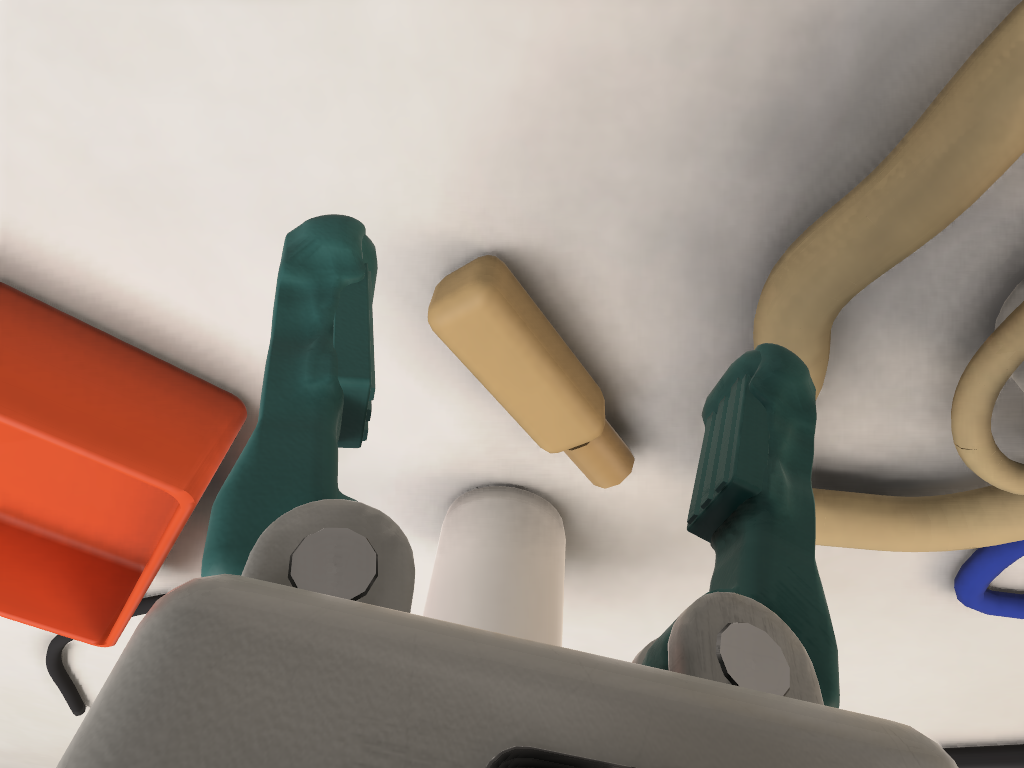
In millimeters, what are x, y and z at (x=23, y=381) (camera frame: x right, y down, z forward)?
(-196, -1, 236)

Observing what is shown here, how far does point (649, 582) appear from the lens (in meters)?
0.373

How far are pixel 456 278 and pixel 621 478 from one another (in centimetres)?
11.9

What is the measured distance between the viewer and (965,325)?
225mm

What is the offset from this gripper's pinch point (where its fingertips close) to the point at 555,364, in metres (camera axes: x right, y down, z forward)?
(0.008, 0.005, 0.104)

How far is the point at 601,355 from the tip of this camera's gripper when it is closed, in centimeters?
13.4

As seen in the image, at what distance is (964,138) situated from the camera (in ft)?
0.493

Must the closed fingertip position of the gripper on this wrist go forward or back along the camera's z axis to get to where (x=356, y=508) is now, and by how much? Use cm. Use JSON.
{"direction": "back", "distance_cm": 5.2}

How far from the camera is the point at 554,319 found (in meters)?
0.242

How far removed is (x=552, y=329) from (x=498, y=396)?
0.034 m

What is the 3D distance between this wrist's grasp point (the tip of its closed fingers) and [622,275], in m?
0.112

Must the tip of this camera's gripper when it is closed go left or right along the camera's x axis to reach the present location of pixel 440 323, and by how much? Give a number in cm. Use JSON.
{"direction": "left", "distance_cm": 3.4}

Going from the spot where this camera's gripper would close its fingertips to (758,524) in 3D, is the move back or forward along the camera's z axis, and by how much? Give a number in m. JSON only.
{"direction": "back", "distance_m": 0.032}

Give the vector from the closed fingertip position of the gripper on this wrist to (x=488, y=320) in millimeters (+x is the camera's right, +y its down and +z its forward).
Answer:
(-17, -10, 86)

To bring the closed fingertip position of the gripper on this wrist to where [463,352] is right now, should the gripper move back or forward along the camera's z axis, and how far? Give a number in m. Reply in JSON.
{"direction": "forward", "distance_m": 0.097}

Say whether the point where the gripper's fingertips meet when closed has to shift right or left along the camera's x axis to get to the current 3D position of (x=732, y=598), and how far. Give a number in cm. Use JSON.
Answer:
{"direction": "right", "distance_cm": 2.0}

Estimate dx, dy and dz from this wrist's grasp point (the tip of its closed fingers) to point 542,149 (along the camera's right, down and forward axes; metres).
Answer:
(0.002, -0.065, 0.073)

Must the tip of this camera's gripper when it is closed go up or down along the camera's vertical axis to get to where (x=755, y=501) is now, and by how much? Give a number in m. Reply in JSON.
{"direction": "down", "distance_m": 0.031}

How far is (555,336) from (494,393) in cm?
3.3

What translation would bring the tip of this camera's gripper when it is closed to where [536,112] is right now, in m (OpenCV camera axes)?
(-0.001, -0.074, 0.066)
